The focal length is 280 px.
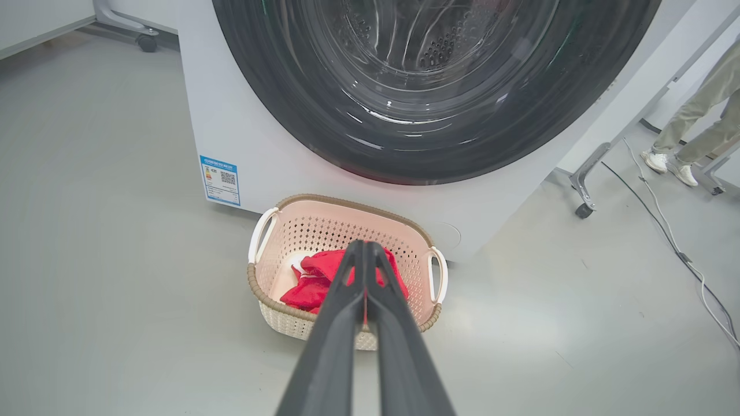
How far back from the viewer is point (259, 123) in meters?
0.427

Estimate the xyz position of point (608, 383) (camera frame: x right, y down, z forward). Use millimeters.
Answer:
(482, 367, 550)

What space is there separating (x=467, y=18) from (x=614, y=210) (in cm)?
116.9

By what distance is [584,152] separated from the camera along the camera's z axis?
1.011 metres

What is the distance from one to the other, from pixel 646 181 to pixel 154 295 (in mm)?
2117

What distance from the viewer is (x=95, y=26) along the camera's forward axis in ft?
2.983

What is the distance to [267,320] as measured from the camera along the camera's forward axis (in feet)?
1.175

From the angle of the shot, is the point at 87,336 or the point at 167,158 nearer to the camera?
the point at 87,336

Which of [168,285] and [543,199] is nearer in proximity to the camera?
[168,285]

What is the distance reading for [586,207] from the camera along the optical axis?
982mm

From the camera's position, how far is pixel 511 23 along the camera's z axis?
33.4cm

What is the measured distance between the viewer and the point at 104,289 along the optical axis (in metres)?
0.417

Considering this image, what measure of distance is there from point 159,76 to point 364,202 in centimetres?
85.7

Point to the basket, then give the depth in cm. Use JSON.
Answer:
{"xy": [341, 217], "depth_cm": 50.9}

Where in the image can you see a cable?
(668, 230)

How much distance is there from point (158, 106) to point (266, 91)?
62.3cm

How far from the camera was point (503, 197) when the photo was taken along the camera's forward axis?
0.484 metres

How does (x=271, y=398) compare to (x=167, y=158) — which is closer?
(x=271, y=398)

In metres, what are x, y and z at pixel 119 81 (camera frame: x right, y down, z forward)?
(-0.744, -0.362, 0.797)
